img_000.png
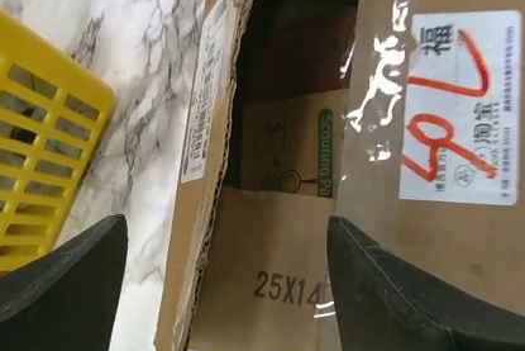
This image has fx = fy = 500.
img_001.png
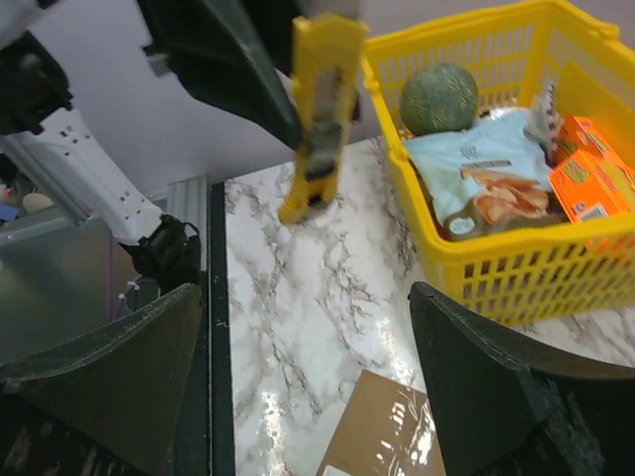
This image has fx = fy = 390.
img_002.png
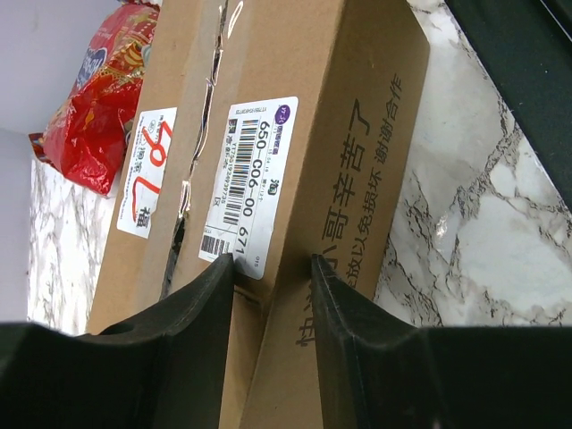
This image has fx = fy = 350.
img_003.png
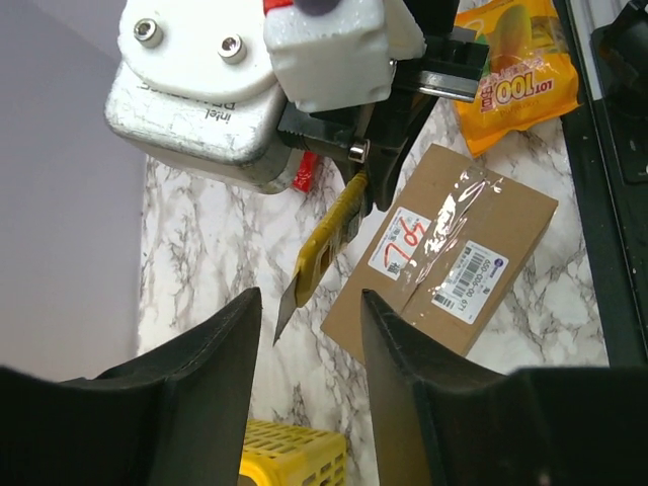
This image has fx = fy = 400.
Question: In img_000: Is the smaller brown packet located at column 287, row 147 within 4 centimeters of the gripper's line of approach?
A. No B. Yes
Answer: A.

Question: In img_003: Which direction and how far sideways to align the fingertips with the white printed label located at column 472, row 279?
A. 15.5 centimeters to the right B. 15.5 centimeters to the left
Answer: A.

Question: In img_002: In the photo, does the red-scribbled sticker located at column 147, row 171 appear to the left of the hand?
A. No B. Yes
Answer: B.

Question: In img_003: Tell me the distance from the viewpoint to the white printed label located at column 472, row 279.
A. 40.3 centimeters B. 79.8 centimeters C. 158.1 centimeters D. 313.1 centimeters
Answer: A.

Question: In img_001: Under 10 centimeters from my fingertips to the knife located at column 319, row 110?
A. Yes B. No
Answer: A.

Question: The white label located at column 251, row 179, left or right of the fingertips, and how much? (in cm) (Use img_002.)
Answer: 0.9 centimeters to the left

